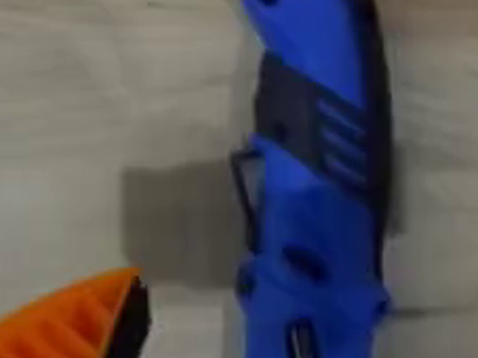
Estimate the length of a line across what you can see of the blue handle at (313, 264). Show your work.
Actual size ≈ 4.8 cm
Edges: (243, 264), (380, 264)
Apparent size = 380 - 243 = 137 px
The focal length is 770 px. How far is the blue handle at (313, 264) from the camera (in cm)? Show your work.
Distance = focal length * actual size / apparent size = 770 * 4.8 / 137 = 27.0 cm
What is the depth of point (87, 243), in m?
0.29
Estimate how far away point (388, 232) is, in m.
0.30
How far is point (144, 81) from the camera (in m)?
0.28
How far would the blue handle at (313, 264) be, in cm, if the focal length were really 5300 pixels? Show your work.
Distance = focal length * actual size / apparent size = 5300 * 4.8 / 137 = 185.7 cm
